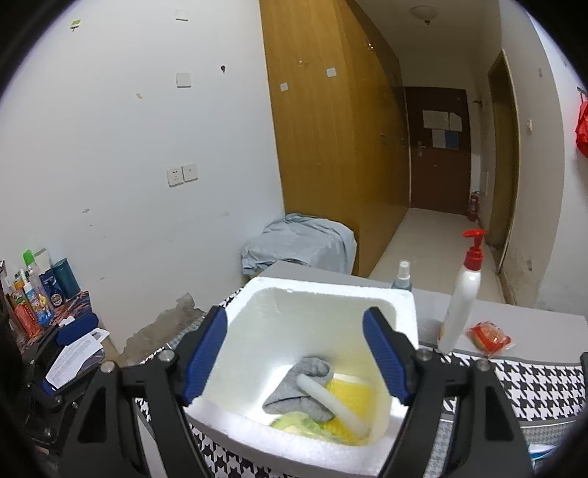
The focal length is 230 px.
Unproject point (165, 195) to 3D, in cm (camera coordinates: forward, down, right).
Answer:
(94.0, -26.7, -62.2)

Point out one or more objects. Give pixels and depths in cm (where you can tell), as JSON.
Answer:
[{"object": "white foam box", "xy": [300, 325], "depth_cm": 25.0}, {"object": "grey sock", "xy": [301, 386], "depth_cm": 23.2}, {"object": "lotion bottle", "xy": [459, 294], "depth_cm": 23.9}, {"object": "white tube", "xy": [331, 401], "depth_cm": 20.6}, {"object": "red packet", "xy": [489, 338]}]

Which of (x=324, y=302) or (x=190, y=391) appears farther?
(x=324, y=302)

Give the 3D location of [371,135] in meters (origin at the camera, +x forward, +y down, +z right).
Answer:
(1.418, -0.830, 0.557)

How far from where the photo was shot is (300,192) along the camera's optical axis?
1.558 meters

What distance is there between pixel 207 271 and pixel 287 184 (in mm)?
837

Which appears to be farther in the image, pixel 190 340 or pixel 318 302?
pixel 318 302

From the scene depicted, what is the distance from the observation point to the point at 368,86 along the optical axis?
1287 millimetres

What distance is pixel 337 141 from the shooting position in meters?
1.235

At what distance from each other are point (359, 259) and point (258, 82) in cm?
142.9

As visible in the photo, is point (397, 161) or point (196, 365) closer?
point (196, 365)

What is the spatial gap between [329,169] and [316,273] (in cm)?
98.4

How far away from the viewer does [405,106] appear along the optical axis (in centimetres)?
265.1

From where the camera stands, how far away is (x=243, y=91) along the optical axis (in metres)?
1.140

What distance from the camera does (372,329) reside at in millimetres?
95

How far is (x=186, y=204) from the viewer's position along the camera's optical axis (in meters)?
1.048

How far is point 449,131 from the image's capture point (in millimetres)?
2469

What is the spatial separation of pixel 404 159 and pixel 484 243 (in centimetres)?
158.2
